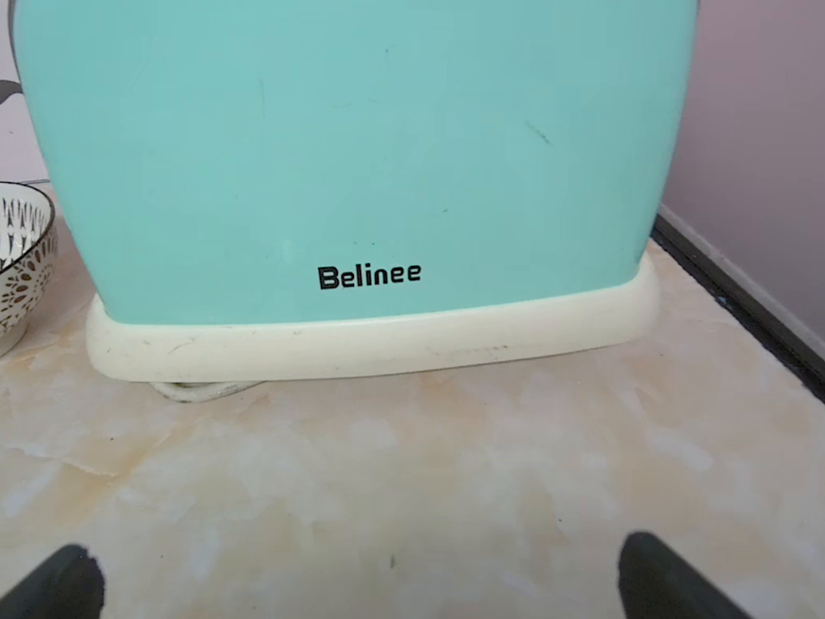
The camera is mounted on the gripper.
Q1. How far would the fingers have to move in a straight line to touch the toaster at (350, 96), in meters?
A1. 0.136m.

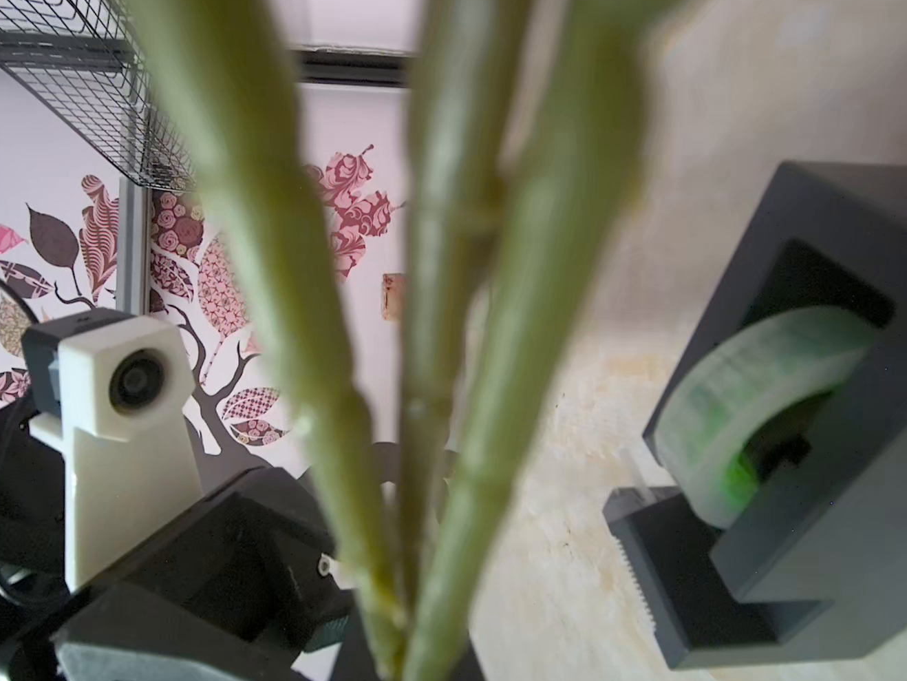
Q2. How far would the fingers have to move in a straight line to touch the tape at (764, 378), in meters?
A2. 0.078m.

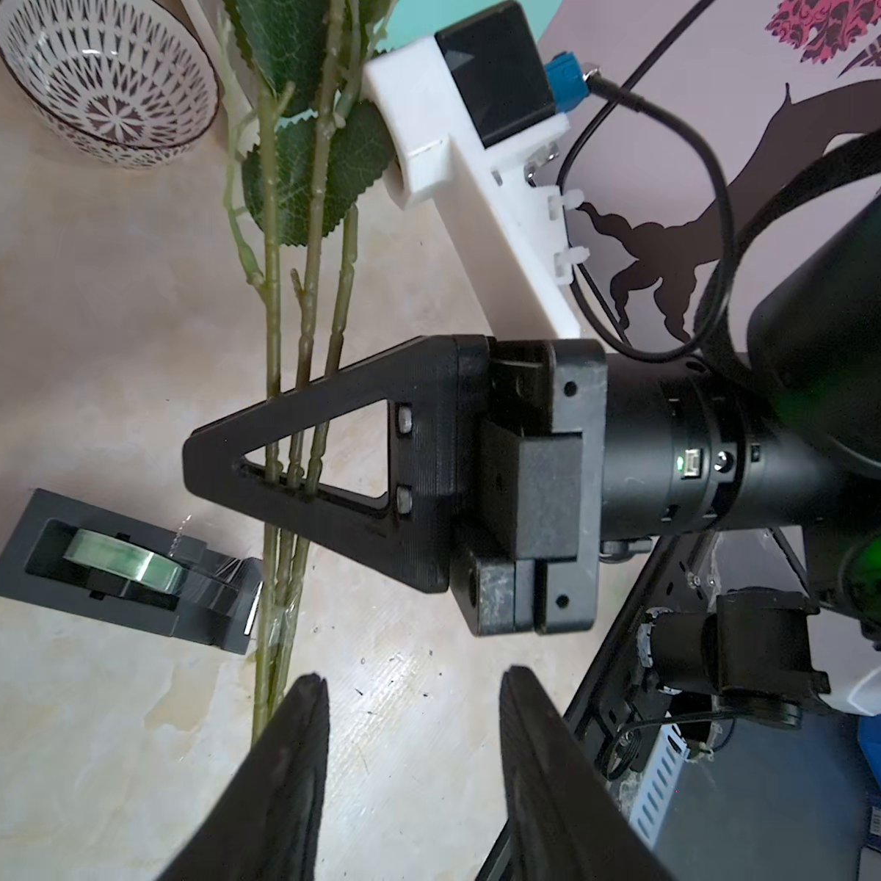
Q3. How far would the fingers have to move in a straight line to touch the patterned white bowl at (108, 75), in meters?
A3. 0.403m.

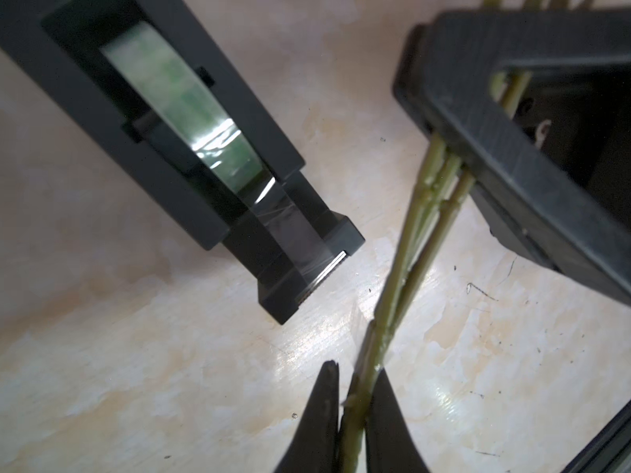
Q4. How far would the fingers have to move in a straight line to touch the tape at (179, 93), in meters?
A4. 0.097m.

